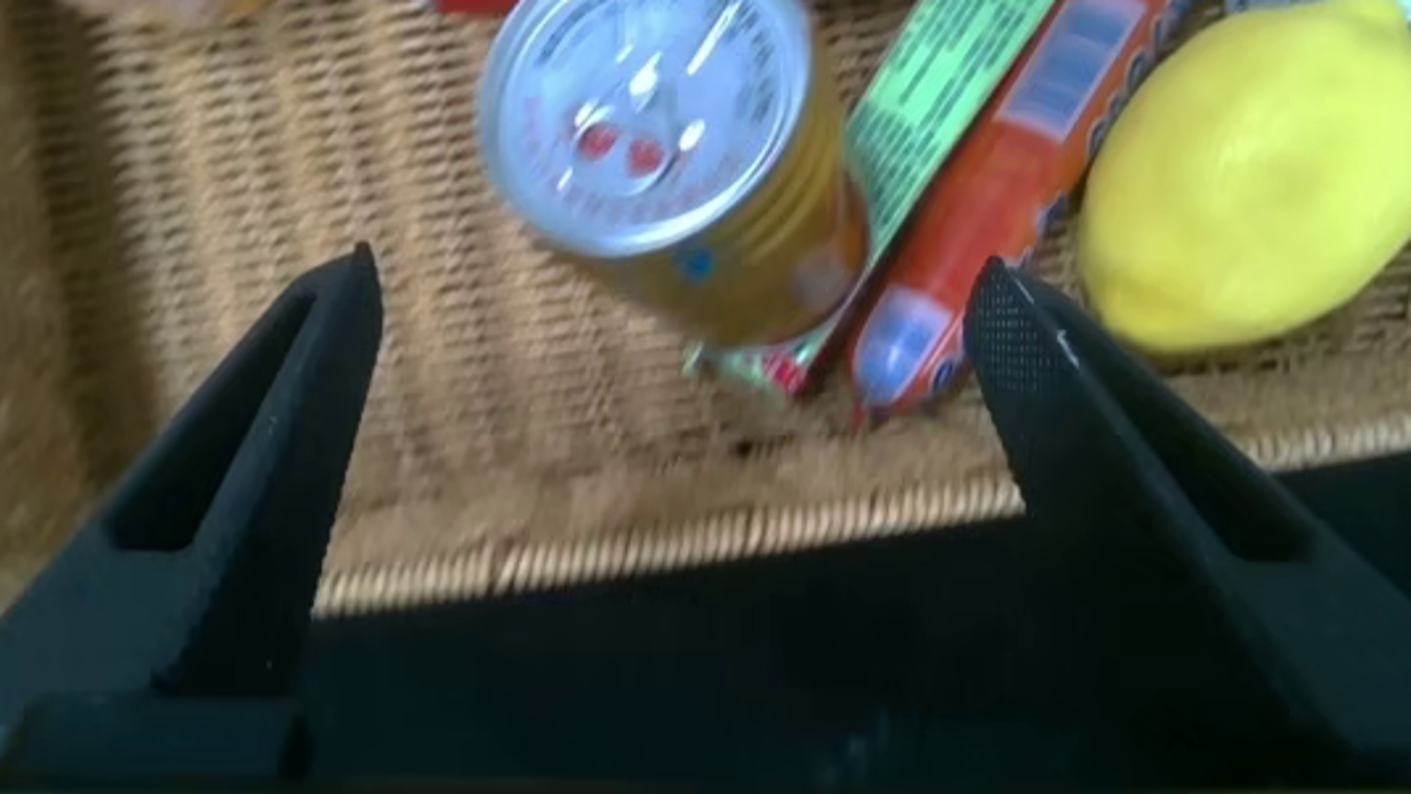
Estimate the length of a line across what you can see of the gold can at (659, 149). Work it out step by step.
True span ≈ 5.8 cm
Endpoints: (509, 205), (831, 87)
Span in pixels = sqrt((831 - 509)^2 + (205 - 87)^2) = 343 px
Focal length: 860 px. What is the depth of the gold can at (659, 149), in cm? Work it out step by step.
Depth = focal length * true span / span in pixels = 860 * 5.8 / 343 = 14.5 cm
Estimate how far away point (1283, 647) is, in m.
0.068
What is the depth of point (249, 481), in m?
0.089
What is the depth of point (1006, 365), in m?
0.117
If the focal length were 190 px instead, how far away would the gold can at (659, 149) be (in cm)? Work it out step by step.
Depth = focal length * true span / span in pixels = 190 * 5.8 / 343 = 3.2 cm
